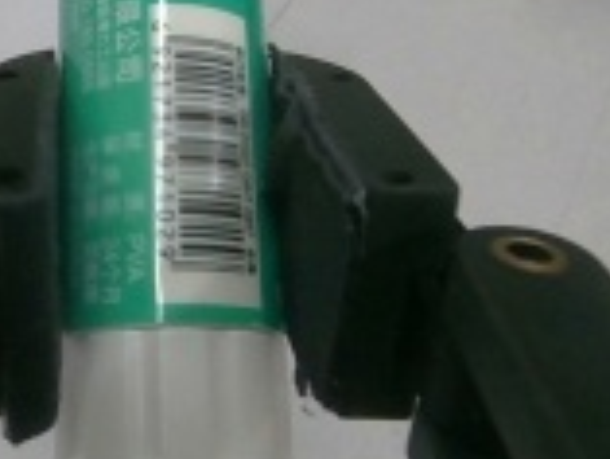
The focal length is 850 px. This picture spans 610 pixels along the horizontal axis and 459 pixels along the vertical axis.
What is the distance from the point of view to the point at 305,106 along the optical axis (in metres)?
0.10

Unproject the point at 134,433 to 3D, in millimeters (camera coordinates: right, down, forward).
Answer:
(-17, 20, 83)

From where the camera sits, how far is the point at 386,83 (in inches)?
9.65

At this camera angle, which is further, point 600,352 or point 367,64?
point 367,64

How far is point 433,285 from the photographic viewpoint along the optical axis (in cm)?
8.7

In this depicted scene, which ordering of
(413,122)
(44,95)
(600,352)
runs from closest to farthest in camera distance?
1. (600,352)
2. (44,95)
3. (413,122)

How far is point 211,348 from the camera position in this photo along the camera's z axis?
0.09 meters

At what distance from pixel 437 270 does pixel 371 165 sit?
0.01m

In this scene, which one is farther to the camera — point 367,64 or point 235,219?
point 367,64

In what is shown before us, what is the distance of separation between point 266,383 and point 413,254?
2.0cm

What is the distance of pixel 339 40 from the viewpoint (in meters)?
0.25

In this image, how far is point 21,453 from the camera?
0.542 ft

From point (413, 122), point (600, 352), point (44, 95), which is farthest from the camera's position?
point (413, 122)

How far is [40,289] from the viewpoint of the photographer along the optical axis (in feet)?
0.26

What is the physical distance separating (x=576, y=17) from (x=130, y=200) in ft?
0.74

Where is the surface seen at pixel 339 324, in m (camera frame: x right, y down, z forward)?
(0.003, 0.009, 0.086)

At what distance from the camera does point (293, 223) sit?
9.5cm

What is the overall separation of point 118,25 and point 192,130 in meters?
0.01

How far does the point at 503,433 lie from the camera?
72mm

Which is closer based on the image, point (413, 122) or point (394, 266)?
point (394, 266)

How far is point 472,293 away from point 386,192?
0.038 feet

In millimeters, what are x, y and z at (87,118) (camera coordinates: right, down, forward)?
(-25, -13, 93)
